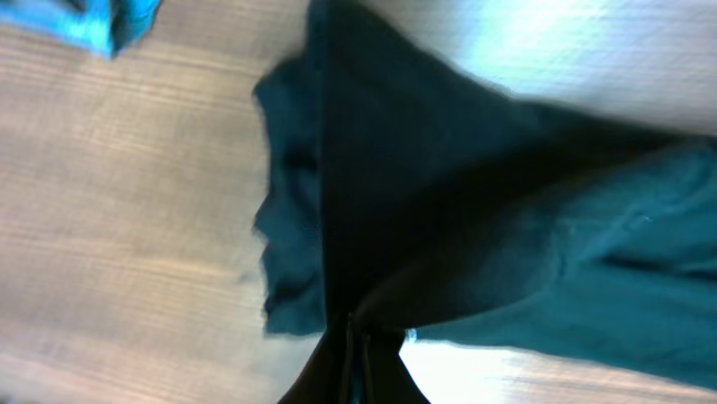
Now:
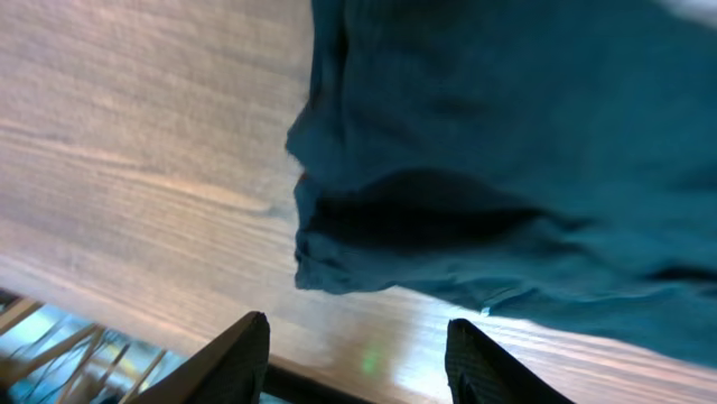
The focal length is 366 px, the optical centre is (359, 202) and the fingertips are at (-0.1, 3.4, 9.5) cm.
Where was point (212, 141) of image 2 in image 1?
[196, 225]
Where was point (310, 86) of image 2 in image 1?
[269, 184]
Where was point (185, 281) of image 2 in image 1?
[165, 351]
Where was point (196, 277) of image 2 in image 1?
[176, 347]
